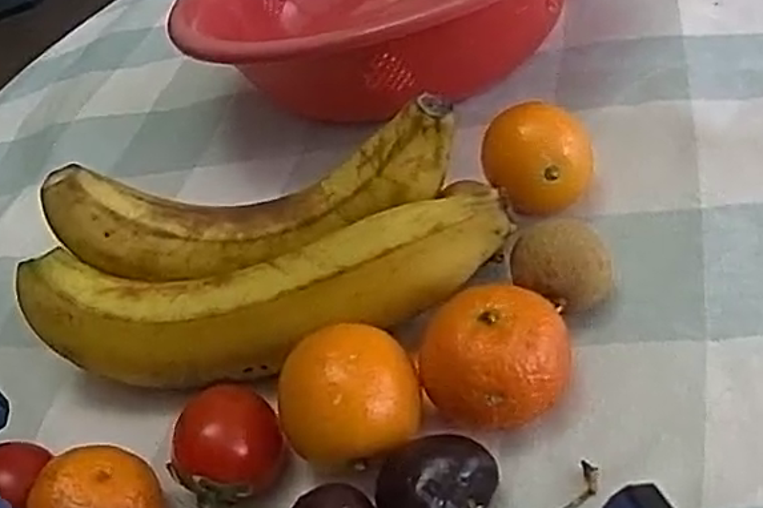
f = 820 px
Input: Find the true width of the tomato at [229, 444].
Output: 3 cm
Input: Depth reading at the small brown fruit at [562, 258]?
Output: 22 cm
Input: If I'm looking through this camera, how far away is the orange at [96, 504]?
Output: 21 cm
